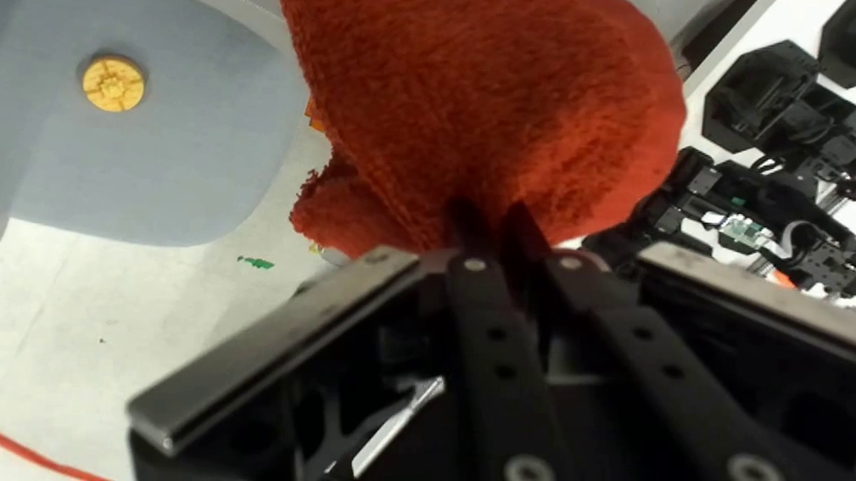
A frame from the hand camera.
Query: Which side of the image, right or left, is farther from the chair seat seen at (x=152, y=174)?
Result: right
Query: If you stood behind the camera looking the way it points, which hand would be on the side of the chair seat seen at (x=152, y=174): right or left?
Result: left
